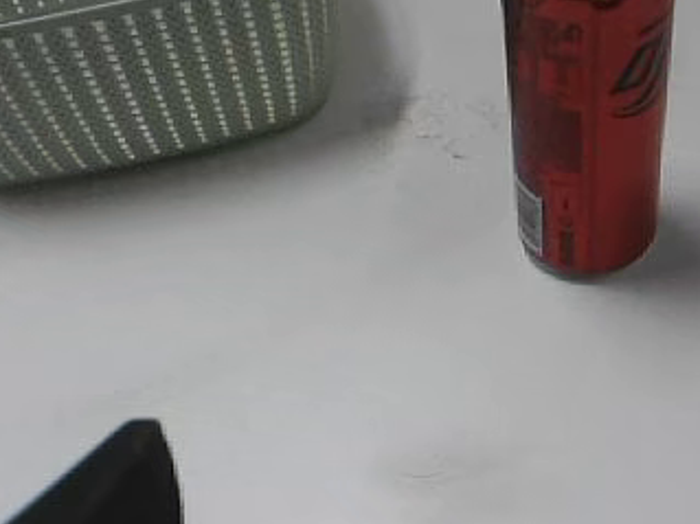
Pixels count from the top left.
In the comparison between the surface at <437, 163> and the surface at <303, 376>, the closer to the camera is the surface at <303, 376>.
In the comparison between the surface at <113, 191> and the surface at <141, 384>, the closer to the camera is the surface at <141, 384>.
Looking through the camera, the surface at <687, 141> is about 17.2 inches away.
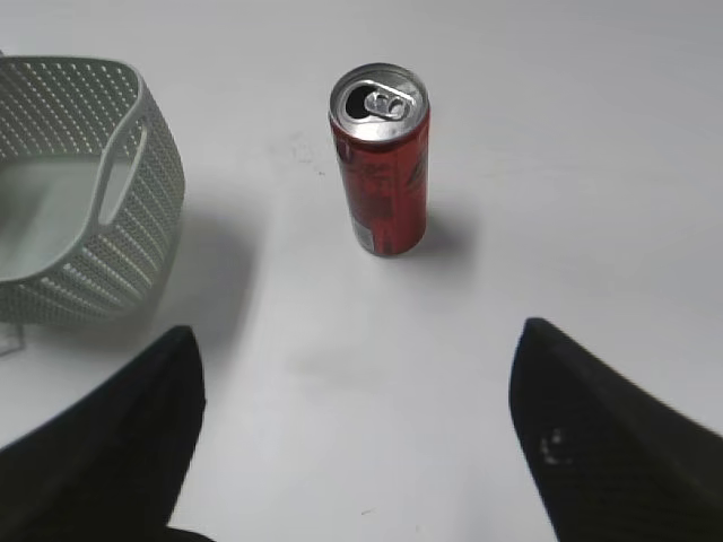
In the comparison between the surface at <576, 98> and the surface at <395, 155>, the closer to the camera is the surface at <395, 155>.
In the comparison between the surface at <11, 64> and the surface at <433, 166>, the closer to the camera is the surface at <11, 64>.
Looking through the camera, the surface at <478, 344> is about 14.4 inches away.
